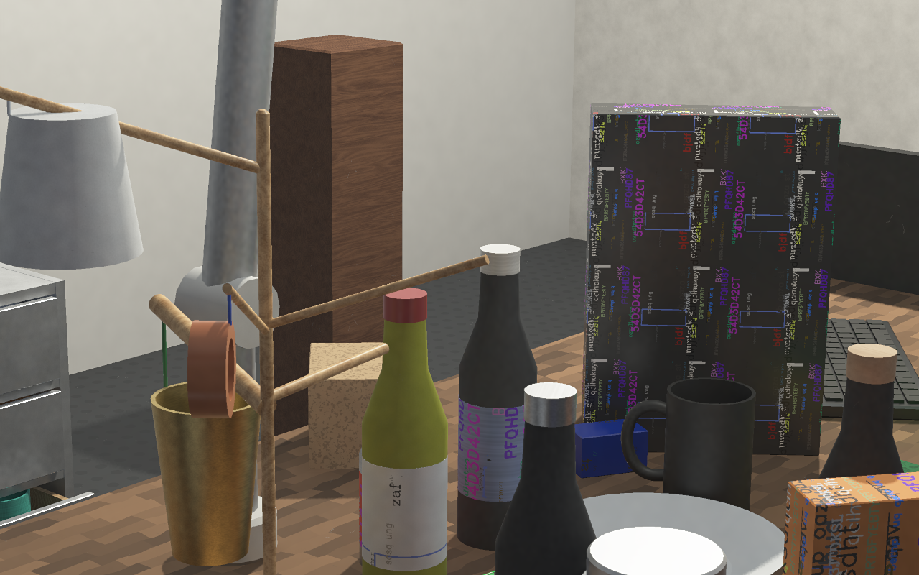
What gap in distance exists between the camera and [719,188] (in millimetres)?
1575

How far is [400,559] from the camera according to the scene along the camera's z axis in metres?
1.278

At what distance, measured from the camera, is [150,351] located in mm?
4439

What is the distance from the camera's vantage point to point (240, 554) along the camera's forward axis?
4.006 ft

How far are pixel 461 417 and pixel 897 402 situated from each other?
523 mm

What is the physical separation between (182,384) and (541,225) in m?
4.341

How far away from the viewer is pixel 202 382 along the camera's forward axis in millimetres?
913

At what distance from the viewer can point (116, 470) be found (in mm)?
3661

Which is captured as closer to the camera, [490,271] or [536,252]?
[490,271]

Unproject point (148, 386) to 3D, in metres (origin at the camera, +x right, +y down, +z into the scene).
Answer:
(-0.705, 0.224, 4.185)

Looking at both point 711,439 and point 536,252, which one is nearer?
point 711,439

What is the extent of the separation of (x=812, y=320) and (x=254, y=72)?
0.563 metres

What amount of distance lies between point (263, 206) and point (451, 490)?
0.521m

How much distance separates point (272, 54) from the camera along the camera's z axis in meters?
1.332

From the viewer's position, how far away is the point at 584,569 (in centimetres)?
106.1

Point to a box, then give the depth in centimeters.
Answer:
[606,448], 157.3 centimeters

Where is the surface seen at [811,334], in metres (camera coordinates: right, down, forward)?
(0.306, 0.041, 1.606)

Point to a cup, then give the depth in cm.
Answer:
(206, 477), 118.9 cm
